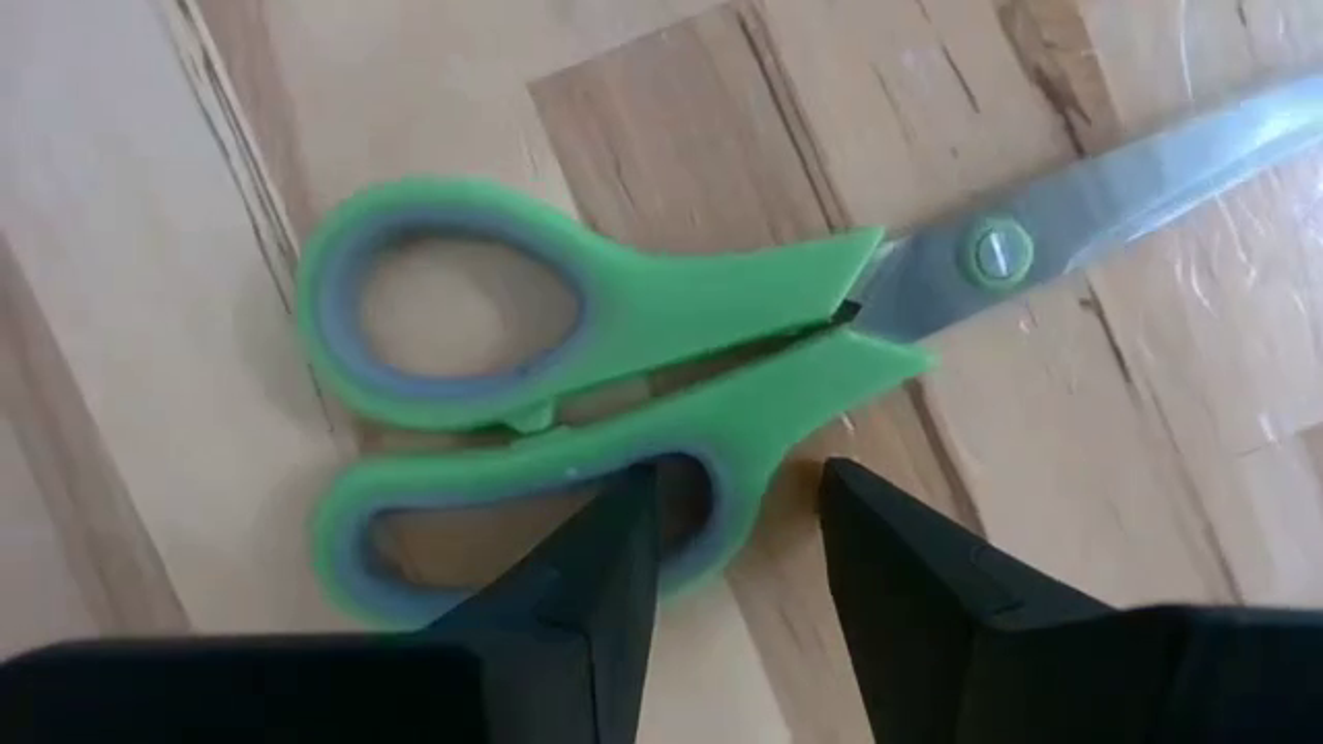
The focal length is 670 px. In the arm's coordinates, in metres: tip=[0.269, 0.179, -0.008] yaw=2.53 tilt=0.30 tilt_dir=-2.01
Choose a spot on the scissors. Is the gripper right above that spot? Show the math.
Scissors: pixel (860, 290)
Where the gripper would land: (739, 489)
Gap right in the image ≈ 0.019 m
Gap up in the image ≈ 0.033 m
Image right, in the arm's axes = (cos(yaw), sin(yaw)) = (cos(2.53), sin(2.53)) = (-0.819, 0.574)
Image up, in the arm's axes = (-sin(yaw), cos(yaw)) = (-0.574, -0.819)
Move = gap right · image right + gap up · image up = 0.019 · (-0.819, 0.574) + 0.033 · (-0.574, -0.819) = (-0.035, -0.016) m
Goal = tip + move = (0.269, 0.179) + (-0.035, -0.016) = (0.234, 0.163) m
Length of the move = √((-0.035)² + (-0.016)²) = 0.038 m
Lined up (within 0.02 m)? 0.038 ≥ 0.02, so no
